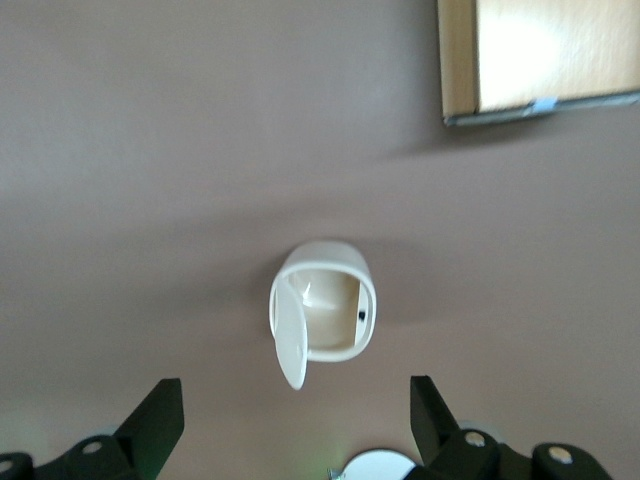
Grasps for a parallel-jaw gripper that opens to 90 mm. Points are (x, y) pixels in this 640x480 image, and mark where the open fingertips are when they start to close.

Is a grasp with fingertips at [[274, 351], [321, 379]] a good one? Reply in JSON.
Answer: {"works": true}

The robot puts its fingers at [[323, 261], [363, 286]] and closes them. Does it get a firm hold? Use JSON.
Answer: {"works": false, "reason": "too_narrow"}

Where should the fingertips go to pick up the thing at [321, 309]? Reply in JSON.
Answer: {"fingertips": [[275, 357], [324, 368]]}

